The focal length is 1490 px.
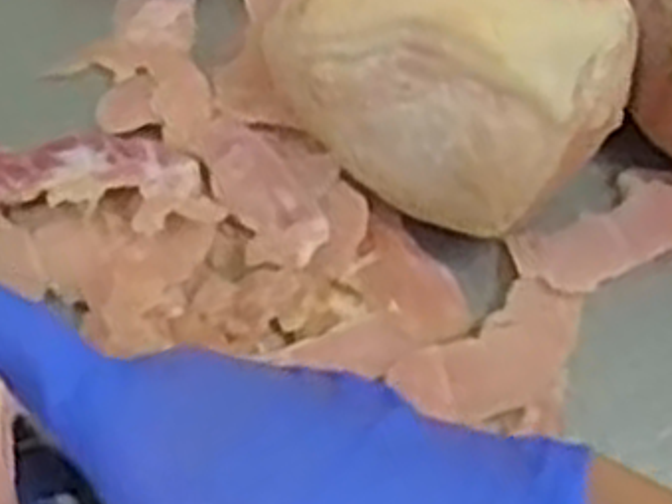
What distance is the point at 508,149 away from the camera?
56.6cm

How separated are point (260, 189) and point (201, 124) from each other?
41 mm

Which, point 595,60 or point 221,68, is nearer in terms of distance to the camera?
point 595,60

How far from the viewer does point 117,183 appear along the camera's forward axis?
594mm

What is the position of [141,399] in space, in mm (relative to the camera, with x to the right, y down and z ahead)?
(-45, 34, 343)

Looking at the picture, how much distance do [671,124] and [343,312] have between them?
0.156 m

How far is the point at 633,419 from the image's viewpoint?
0.605 m

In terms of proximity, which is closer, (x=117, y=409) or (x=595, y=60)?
(x=117, y=409)

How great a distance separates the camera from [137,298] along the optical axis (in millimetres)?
579

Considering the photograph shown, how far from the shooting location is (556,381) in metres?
0.604

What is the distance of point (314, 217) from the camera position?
60.5 centimetres

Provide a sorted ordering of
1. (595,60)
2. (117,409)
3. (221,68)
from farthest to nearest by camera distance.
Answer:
(221,68) > (595,60) > (117,409)

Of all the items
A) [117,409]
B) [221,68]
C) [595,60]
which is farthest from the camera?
[221,68]

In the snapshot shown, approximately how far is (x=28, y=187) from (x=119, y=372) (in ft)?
0.872

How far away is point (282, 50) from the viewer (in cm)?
58.8

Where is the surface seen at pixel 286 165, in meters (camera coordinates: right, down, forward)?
(-0.020, -0.035, 0.611)

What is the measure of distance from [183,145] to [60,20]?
0.089 metres

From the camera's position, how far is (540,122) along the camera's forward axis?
0.558 m

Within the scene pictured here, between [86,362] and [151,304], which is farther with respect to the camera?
[151,304]

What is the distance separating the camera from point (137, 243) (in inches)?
23.42

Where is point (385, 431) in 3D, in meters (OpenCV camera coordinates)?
(0.011, 0.041, 0.350)

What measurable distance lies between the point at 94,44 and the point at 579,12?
21.5 centimetres

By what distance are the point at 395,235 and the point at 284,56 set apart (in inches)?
3.38
